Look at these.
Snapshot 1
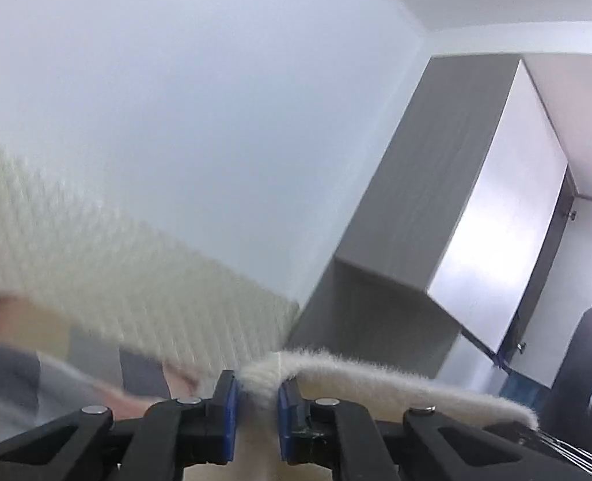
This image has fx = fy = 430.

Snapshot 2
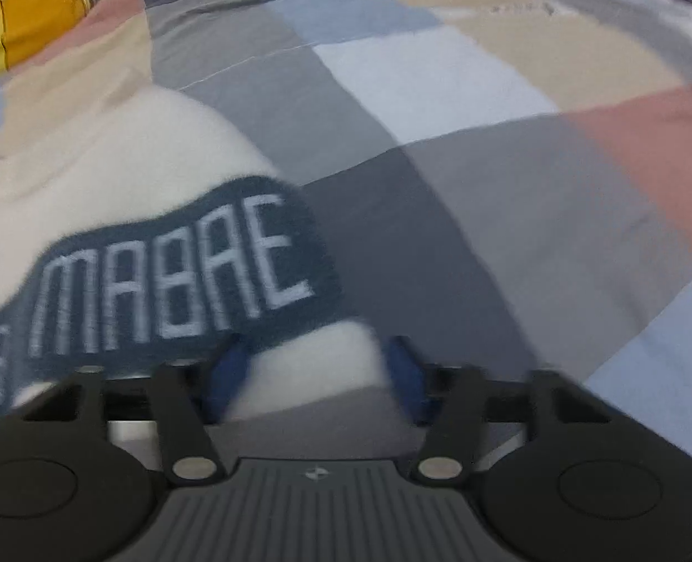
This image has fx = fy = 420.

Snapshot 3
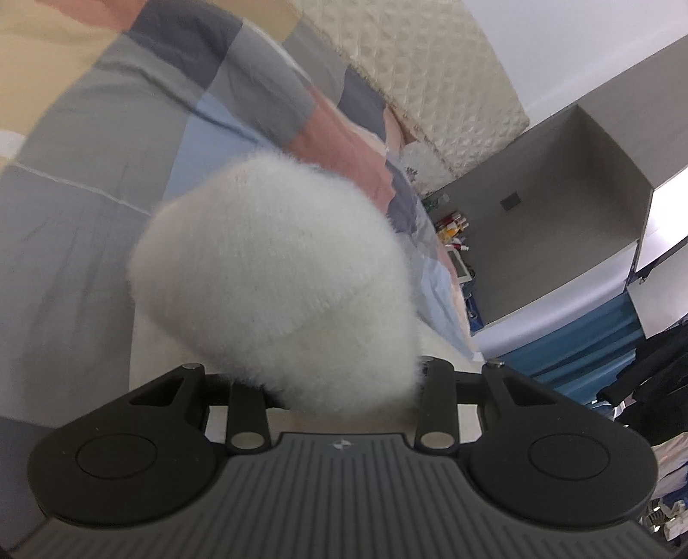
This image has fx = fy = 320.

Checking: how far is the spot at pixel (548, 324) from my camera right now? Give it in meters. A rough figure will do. 1.5 m
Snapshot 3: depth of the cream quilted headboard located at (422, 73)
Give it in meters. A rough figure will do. 0.8 m
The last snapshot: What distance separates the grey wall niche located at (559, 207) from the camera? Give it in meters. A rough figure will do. 1.2 m
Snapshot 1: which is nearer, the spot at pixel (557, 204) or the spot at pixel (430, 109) the spot at pixel (430, 109)
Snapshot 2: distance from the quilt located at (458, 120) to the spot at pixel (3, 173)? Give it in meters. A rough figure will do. 0.4 m
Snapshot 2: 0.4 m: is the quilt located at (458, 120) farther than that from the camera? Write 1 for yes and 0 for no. 0
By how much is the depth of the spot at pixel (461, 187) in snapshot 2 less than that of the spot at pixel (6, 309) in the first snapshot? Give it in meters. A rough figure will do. 0.7 m
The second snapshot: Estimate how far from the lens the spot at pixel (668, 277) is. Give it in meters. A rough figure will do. 0.2 m
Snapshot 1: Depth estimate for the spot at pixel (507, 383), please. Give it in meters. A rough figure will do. 2.1 m
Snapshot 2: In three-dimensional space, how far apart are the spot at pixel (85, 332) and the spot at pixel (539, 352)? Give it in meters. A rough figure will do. 0.2 m
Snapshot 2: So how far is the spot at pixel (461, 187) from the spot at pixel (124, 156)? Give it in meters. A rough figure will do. 0.2 m
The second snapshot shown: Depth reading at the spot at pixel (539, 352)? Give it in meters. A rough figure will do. 0.2 m
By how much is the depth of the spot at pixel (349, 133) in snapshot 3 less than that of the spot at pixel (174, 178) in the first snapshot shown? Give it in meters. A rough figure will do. 0.8 m
